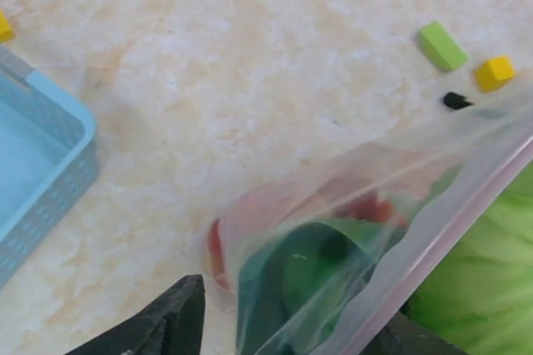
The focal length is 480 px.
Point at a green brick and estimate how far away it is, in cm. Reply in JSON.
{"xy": [439, 46], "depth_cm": 48.9}
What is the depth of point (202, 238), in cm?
41.3
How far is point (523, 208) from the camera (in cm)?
15.4
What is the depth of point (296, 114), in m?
0.458
